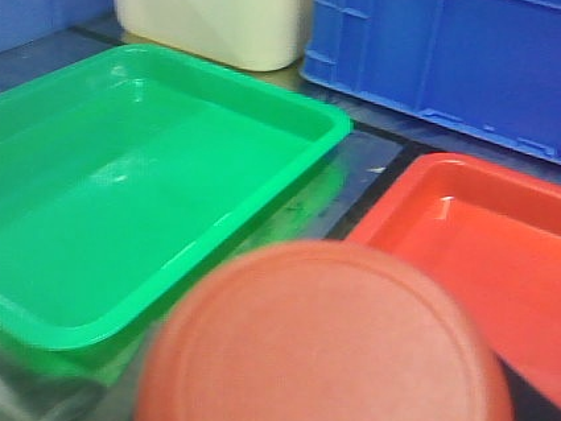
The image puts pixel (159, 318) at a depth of 39 cm.
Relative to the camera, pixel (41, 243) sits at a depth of 45 cm.
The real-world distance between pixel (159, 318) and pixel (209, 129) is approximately 23 cm.
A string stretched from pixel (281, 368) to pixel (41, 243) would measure 41 cm.
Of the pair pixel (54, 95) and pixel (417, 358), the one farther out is pixel (54, 95).
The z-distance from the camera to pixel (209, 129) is 57 cm.
